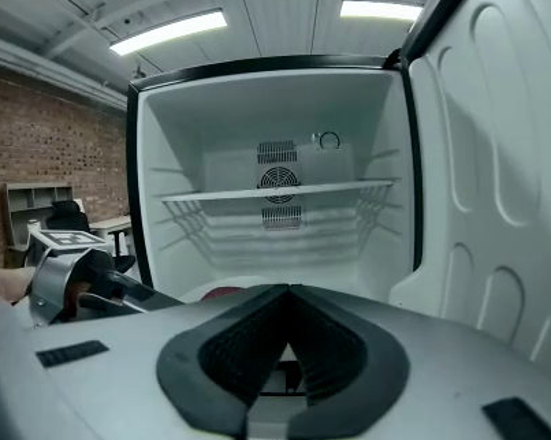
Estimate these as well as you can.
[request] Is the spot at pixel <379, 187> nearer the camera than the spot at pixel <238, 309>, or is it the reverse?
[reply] spot at pixel <238, 309>
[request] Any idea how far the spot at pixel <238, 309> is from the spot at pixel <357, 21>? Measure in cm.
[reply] 298.2
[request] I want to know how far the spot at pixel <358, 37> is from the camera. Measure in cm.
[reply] 195.4
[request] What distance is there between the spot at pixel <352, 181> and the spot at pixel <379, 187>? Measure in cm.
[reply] 12.5
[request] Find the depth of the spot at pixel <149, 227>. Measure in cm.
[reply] 28.2
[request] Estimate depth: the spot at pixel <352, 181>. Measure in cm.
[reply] 44.7
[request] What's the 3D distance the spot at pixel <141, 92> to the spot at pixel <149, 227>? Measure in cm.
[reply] 20.0
